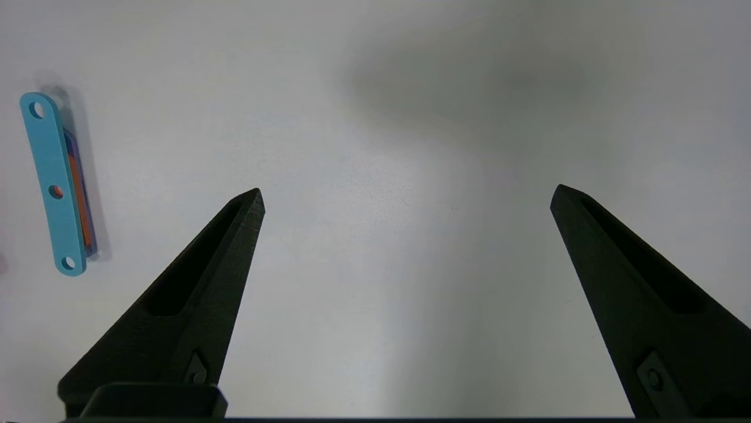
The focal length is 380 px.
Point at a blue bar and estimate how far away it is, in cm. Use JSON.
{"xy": [53, 181], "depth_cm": 23.5}
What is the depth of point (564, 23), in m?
0.19
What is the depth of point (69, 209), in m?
0.24
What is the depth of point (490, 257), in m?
0.23
